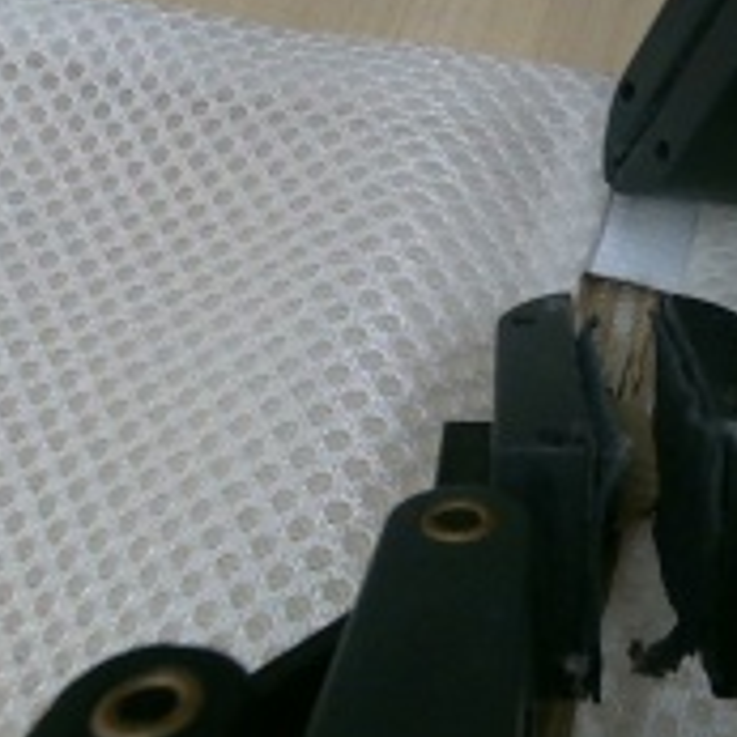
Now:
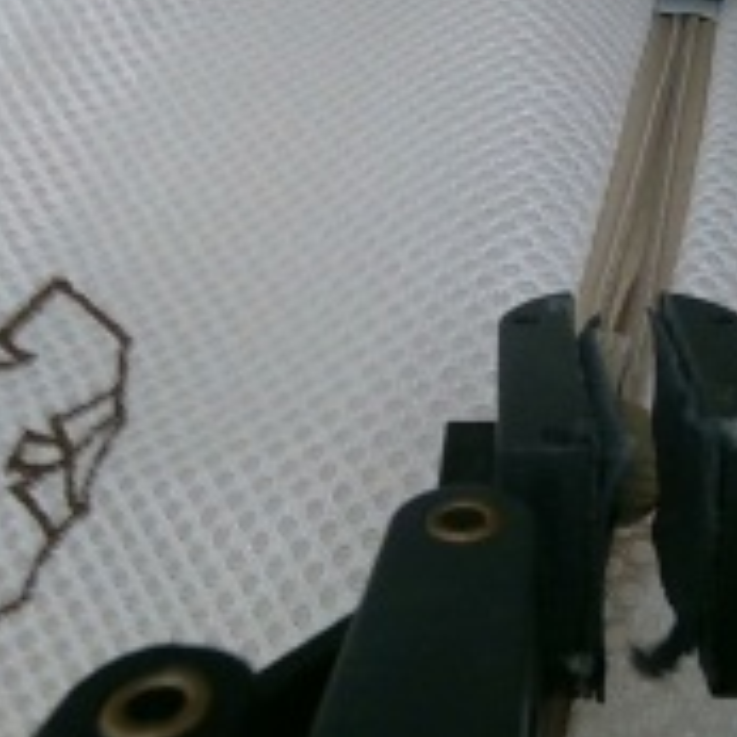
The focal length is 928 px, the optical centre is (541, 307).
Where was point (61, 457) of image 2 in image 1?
out of view
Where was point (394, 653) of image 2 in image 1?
on the gripper
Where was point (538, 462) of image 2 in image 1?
on the gripper
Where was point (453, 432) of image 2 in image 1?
on the gripper
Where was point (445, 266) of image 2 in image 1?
out of view
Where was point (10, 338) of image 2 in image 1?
out of view
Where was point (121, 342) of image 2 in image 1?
out of view
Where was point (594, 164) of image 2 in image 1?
hidden
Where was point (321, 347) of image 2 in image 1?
out of view
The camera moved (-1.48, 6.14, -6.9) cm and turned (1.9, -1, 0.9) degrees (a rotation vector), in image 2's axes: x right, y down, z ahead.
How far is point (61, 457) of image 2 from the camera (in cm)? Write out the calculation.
Match in image 1: out of view, so can't triangulate
Estimated depth ≈ 15.0 cm
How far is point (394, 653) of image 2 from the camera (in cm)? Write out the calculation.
Match in image 1: it moves with the camera, so can't triangulate
Estimated depth ≈ 5.9 cm
